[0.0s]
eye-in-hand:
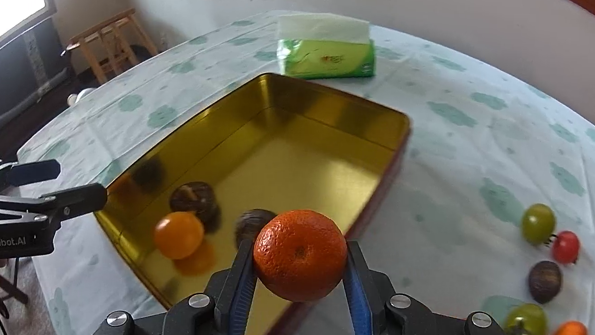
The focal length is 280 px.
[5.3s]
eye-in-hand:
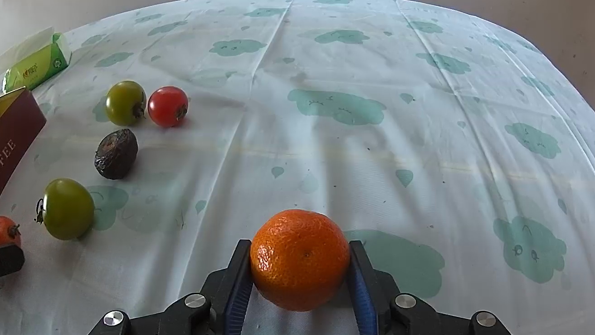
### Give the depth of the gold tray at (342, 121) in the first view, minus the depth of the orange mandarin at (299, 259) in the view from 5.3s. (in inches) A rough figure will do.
8

